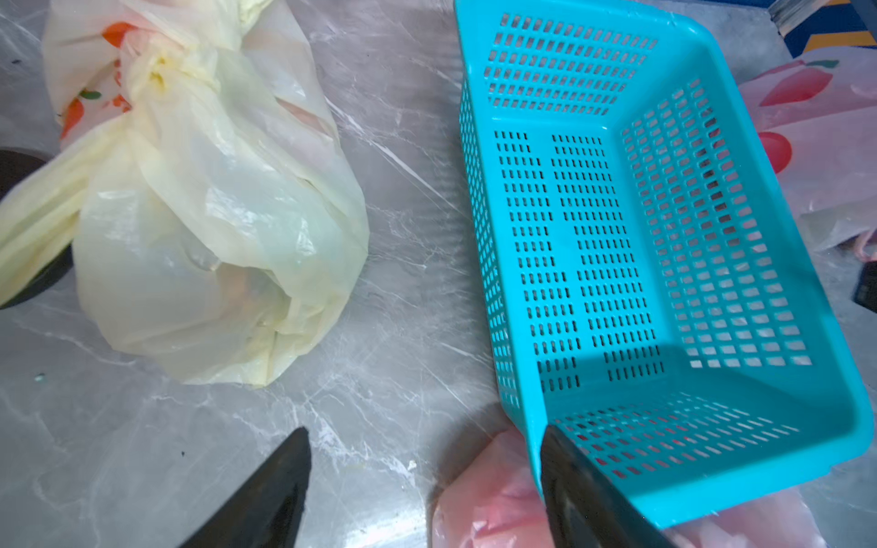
Looking through the camera, the teal basket at <668, 337> is about 305 mm away.
Taken left-right from the claw, the teal basket at <668, 337> is located 238 mm right.
